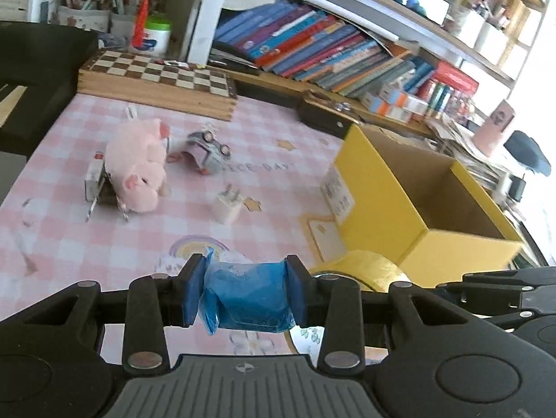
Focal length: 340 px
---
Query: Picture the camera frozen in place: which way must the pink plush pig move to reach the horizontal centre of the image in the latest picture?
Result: right
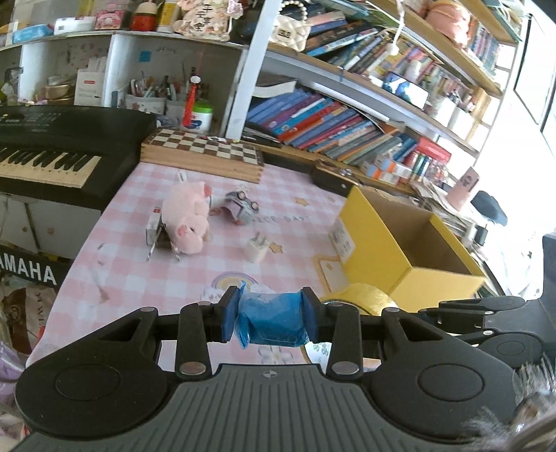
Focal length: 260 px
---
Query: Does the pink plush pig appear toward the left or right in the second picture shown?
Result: left
